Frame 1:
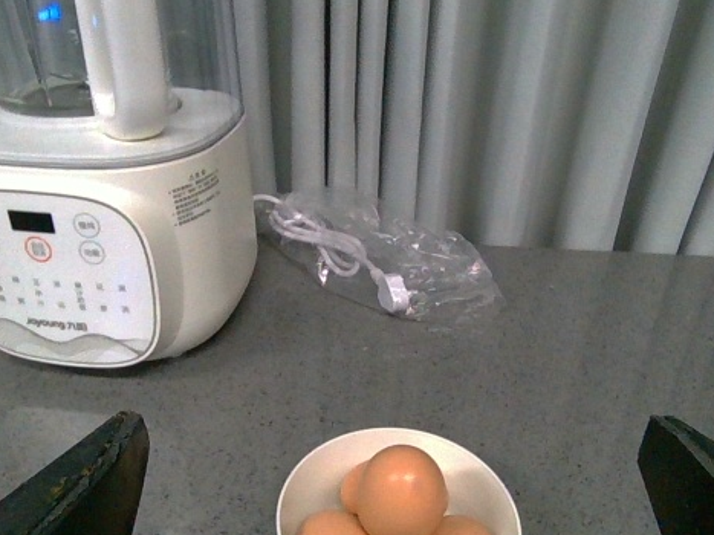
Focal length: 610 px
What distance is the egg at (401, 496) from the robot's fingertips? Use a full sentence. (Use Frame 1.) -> From the fingertips, the distance to the egg at (401, 496) comes to 188mm.
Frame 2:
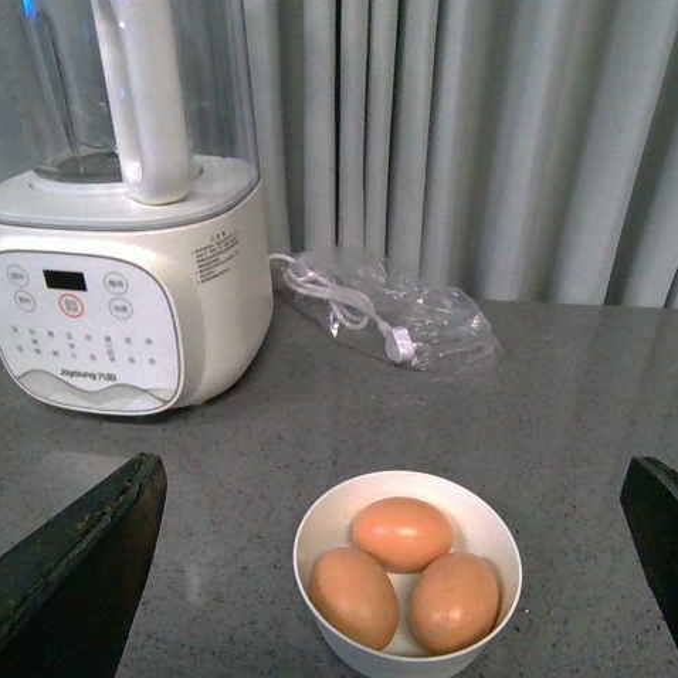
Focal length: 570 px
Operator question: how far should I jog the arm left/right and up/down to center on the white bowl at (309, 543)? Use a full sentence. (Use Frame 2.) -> For the TCP to aim directly at the white bowl at (309, 543), the required in-plane correction is 24mm to the left and 184mm down.
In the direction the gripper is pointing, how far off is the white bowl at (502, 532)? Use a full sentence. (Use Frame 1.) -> Looking down the gripper's axis, the fingertips are behind the white bowl at (502, 532) by 126mm.
